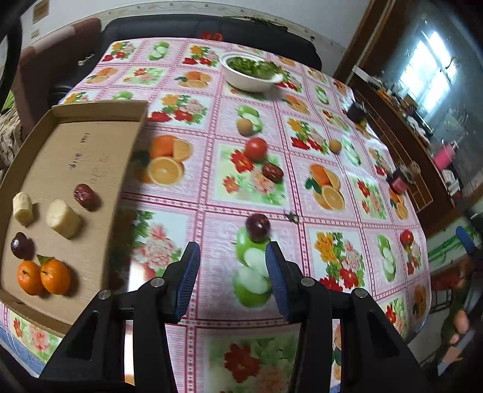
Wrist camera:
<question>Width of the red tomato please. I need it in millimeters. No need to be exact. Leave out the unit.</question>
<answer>31</answer>
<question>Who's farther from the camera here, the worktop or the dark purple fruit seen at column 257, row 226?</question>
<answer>worktop</answer>
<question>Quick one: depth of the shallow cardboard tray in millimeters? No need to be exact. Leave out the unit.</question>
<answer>209</answer>
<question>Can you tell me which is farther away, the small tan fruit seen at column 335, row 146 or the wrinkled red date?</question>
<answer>small tan fruit</answer>
